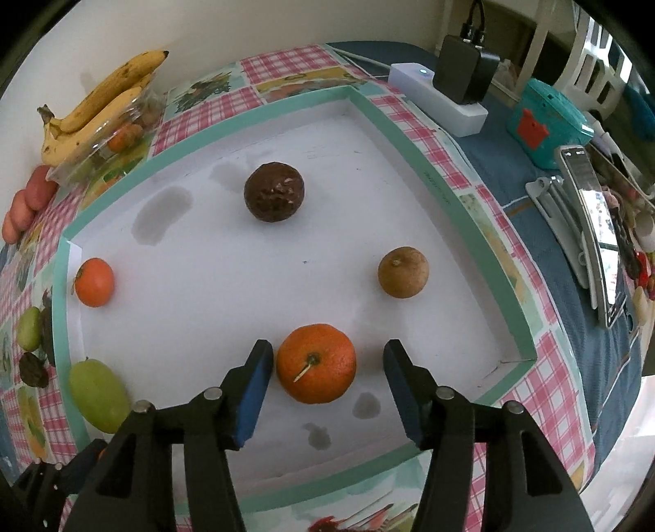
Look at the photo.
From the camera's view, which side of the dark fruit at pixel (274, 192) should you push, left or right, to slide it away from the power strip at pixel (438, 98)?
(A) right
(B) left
(A) right
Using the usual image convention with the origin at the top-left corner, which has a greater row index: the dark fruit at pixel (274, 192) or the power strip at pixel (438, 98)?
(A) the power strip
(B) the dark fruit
(B) the dark fruit
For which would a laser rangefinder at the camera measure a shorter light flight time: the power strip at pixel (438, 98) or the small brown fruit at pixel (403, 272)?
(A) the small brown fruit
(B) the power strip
(A) the small brown fruit
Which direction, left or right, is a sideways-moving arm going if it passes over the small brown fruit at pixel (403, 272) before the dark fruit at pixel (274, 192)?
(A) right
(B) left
(B) left
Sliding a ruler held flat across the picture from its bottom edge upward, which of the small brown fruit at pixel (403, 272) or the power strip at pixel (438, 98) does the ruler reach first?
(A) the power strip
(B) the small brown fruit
(B) the small brown fruit
